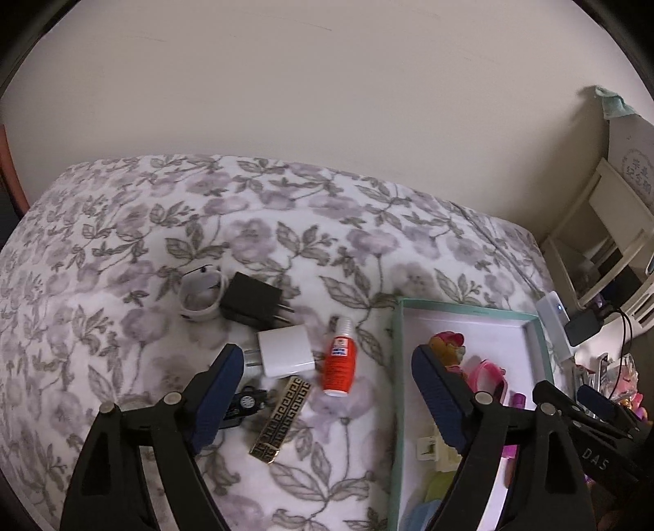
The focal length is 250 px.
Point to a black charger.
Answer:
(251, 304)

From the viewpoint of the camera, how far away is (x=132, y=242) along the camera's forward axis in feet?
0.882

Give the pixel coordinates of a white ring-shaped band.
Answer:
[200, 294]

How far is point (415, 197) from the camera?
402 millimetres

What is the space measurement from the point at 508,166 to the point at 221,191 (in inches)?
20.64

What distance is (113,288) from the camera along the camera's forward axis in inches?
8.90

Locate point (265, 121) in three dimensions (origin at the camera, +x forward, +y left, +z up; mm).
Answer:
(365, 105, 279)

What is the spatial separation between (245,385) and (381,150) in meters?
0.407

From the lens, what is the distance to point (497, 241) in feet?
1.248

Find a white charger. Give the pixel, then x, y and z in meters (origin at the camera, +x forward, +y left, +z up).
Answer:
(284,351), at (0.201, 0.034, -0.059)

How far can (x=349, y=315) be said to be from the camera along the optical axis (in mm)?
258

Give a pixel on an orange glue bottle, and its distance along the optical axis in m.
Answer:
(339,364), 0.208 m

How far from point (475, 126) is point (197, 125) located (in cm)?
50.9

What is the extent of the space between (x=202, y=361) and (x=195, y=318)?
43 millimetres

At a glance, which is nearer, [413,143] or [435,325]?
[435,325]

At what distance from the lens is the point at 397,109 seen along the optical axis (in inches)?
12.90

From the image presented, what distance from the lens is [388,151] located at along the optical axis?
388 millimetres

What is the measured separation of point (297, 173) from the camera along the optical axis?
1.279 feet

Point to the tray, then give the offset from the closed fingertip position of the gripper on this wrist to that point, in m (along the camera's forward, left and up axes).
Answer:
(399, 368), offset (0.081, -0.067, -0.044)

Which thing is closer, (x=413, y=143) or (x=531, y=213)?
(x=413, y=143)

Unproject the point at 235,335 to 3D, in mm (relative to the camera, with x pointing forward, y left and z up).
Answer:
(228, 87, -53)

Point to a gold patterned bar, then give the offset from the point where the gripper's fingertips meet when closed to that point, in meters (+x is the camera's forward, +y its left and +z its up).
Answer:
[282,419], offset (0.048, 0.035, -0.077)

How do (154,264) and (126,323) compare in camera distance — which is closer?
(126,323)
